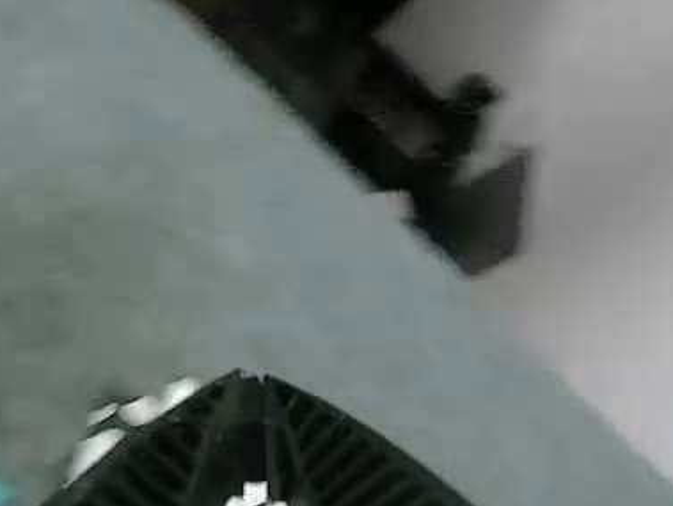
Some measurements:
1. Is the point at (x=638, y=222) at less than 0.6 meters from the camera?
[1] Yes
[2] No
2
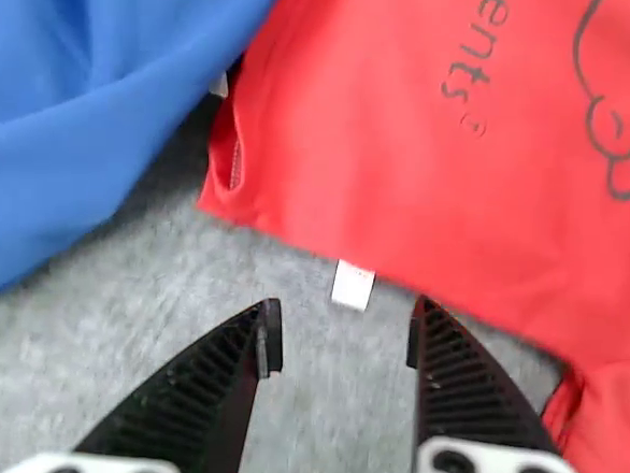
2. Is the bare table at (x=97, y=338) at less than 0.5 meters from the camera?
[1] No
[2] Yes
2
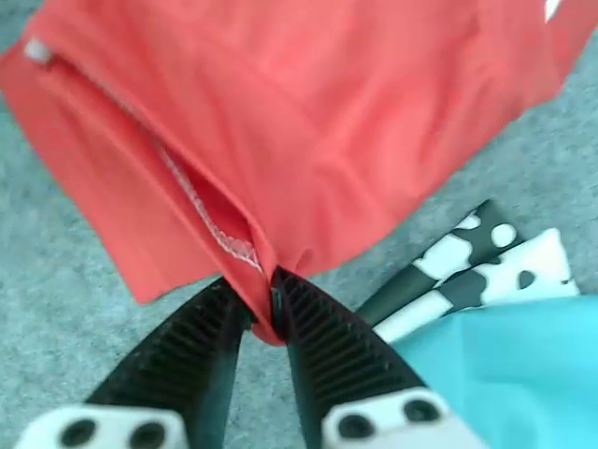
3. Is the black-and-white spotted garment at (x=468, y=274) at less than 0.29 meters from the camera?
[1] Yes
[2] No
1
